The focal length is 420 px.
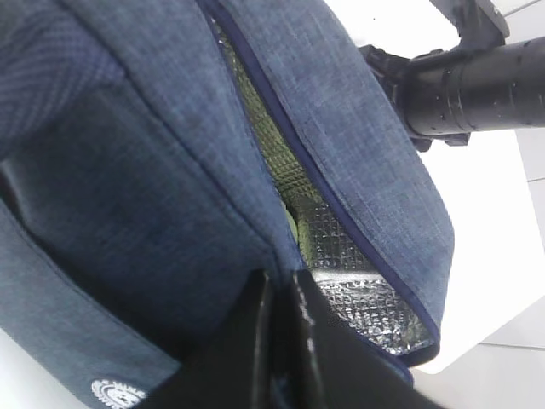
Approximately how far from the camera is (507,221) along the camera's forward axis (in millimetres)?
637

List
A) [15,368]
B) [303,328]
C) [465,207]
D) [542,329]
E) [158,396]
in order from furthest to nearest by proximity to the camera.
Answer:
[542,329] > [465,207] > [15,368] > [303,328] > [158,396]

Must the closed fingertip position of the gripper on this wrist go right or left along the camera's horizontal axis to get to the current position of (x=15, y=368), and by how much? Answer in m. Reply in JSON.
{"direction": "left", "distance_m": 0.147}

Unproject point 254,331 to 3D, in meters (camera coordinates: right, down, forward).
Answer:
(-0.004, 0.028, 0.084)

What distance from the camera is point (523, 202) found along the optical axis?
674mm

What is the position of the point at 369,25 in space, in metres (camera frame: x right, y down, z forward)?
(0.110, -0.189, 0.483)

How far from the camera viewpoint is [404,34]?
1.712 ft

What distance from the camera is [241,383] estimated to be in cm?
6.7

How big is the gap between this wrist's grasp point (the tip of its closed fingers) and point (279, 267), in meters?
0.022

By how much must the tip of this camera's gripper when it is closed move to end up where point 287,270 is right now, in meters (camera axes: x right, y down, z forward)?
(0.001, -0.015, -0.014)

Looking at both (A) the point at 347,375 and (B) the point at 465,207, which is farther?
(B) the point at 465,207

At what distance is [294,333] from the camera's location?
9.4cm

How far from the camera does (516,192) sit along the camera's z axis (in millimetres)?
664

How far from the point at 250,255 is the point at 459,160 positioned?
539mm

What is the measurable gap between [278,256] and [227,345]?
0.030 metres

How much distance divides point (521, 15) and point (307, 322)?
0.859 meters

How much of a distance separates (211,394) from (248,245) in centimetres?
4.3

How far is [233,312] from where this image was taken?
92 millimetres

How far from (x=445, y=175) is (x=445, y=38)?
19.2 centimetres

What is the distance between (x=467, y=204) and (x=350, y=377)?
0.565 meters

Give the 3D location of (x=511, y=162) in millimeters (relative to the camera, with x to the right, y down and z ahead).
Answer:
(375, -44, 664)

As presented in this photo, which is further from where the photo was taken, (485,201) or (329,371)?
(485,201)

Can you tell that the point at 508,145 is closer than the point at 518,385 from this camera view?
Yes

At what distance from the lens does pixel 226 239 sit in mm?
103

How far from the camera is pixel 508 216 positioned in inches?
25.21

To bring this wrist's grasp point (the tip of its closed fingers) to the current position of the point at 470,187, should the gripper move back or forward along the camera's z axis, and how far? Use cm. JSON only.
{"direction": "forward", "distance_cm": 46.3}

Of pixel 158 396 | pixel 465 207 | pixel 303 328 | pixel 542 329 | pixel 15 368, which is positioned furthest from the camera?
pixel 542 329
